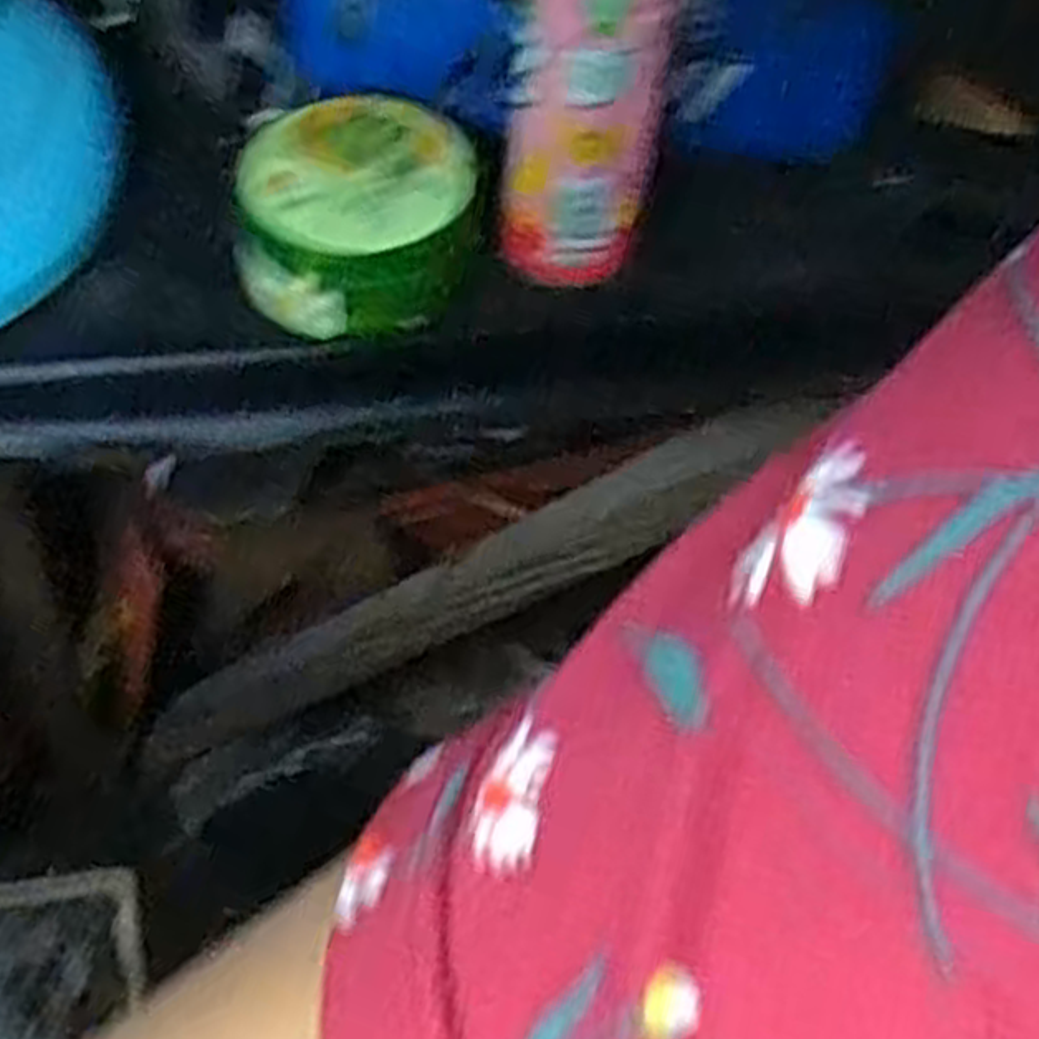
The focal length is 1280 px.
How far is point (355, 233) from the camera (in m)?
0.54
